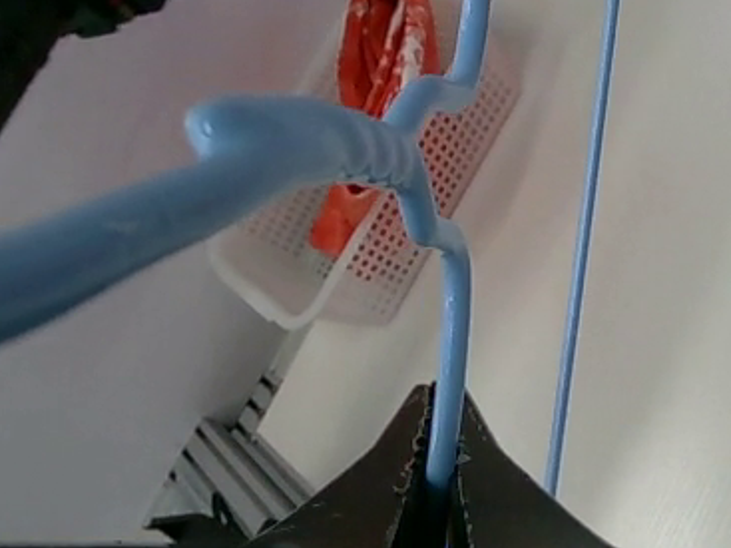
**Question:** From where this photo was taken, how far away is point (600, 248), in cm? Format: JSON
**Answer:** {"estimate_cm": 60.7}

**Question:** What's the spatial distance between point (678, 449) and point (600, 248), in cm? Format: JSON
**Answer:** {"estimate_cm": 17.9}

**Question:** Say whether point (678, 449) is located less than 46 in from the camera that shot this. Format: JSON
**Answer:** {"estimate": true}

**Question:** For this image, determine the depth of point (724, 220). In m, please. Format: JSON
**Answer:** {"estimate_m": 0.533}

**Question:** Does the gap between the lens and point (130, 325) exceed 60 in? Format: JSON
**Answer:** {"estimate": false}

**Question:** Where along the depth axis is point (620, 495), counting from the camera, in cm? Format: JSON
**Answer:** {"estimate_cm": 50.9}

